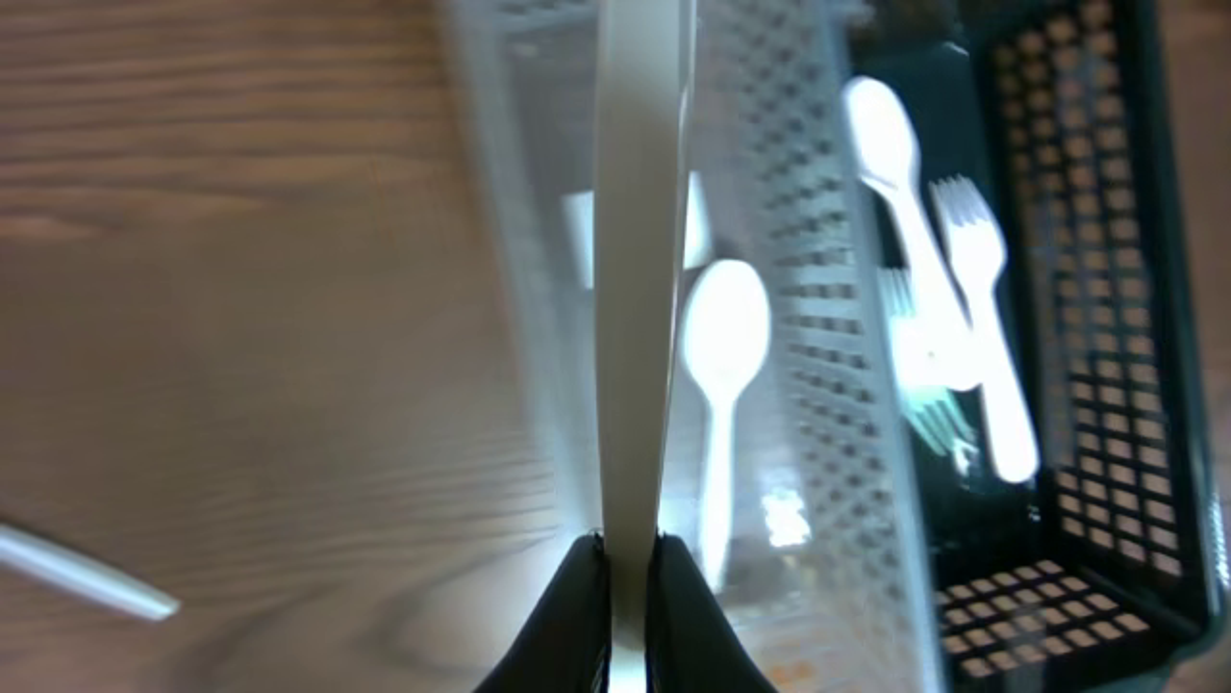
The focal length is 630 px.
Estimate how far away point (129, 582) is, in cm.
28.9
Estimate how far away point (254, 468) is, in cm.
29.1
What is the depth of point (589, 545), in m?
0.086
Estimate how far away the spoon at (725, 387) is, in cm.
31.9
